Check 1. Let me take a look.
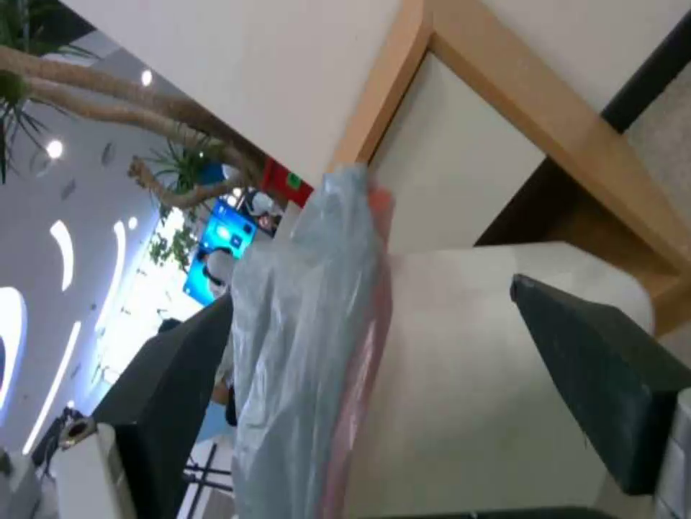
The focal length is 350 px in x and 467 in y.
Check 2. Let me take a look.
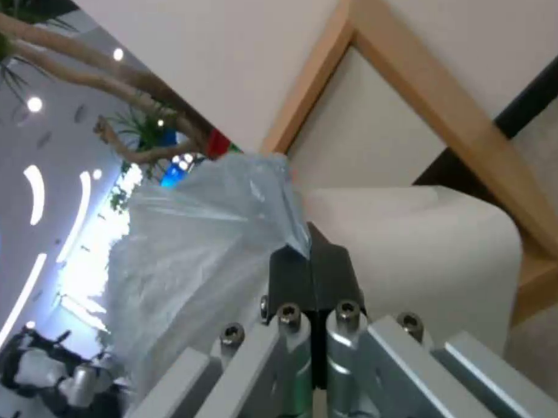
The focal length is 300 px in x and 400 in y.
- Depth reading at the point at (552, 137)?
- 570mm
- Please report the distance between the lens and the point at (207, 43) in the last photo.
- 695mm
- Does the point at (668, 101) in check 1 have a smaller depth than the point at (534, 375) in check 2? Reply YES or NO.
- NO
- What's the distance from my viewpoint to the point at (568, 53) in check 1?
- 606mm
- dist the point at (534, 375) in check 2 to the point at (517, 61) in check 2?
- 454mm
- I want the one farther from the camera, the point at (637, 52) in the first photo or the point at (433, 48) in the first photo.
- the point at (637, 52) in the first photo
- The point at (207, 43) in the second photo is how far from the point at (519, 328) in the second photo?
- 739mm
